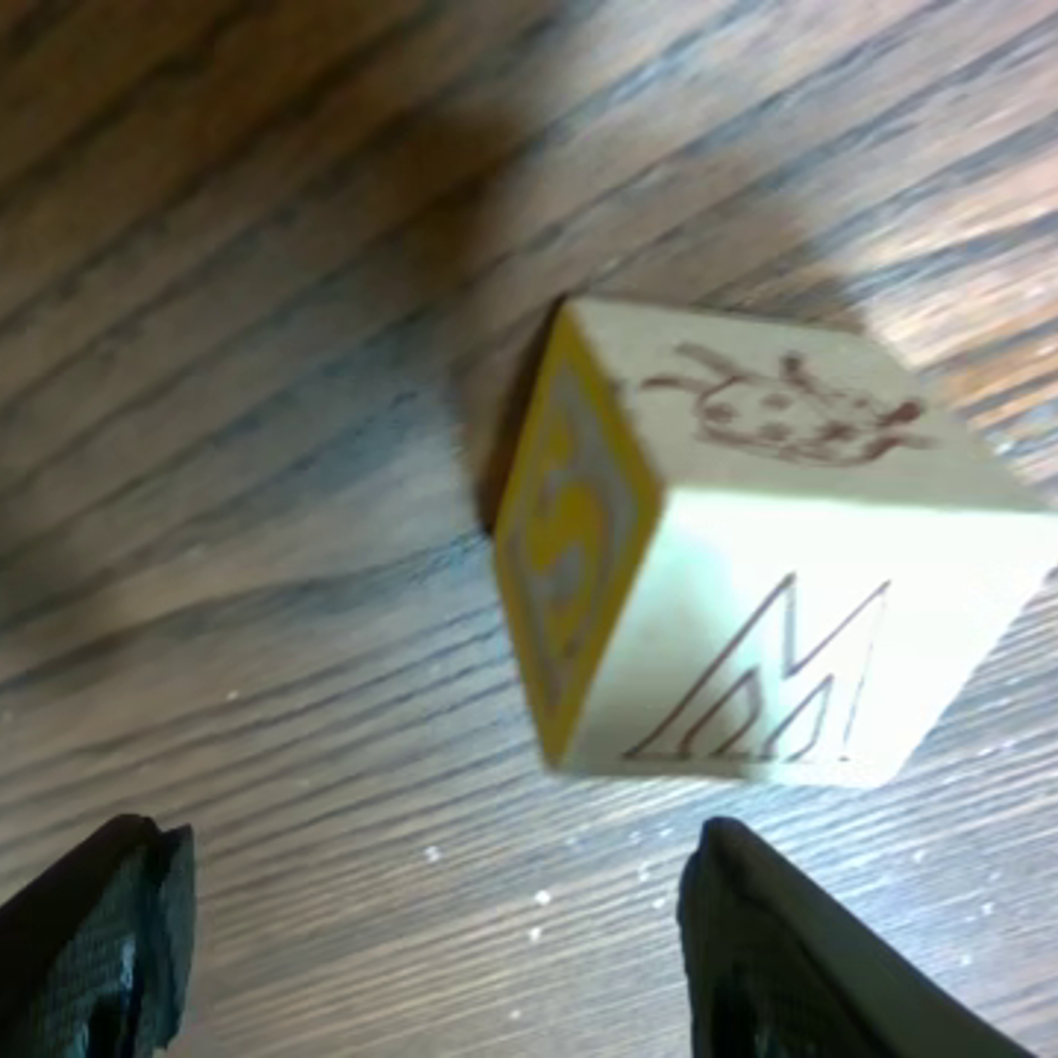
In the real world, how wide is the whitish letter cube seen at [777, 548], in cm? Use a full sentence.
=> The whitish letter cube seen at [777, 548] has a width of 4.4 cm.
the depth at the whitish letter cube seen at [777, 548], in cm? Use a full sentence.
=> Along the camera's viewing axis, the whitish letter cube seen at [777, 548] is 6.4 cm out.
